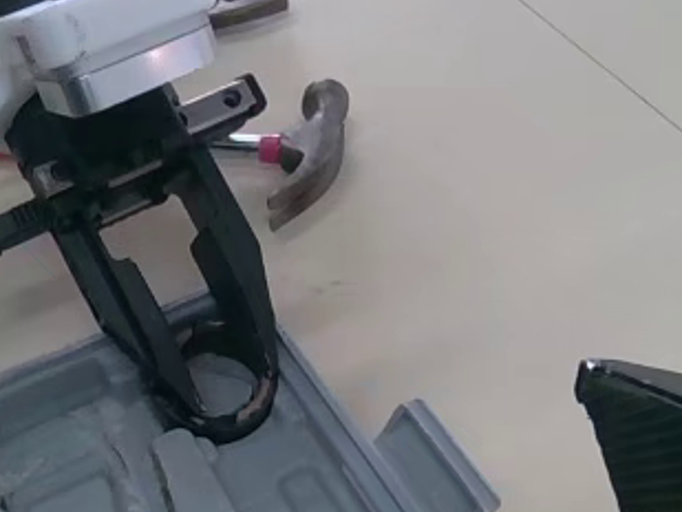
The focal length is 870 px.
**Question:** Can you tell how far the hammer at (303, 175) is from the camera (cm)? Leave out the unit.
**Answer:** 34.7

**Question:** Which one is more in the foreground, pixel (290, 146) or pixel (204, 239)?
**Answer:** pixel (204, 239)

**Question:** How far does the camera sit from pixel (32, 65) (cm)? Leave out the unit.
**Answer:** 21.9

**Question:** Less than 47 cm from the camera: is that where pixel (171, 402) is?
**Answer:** yes

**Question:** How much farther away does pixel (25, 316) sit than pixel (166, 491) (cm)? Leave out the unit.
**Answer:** 5.7

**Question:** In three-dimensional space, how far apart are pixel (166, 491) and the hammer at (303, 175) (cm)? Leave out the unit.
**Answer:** 14.2

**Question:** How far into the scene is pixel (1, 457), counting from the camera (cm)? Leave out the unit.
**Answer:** 26.8

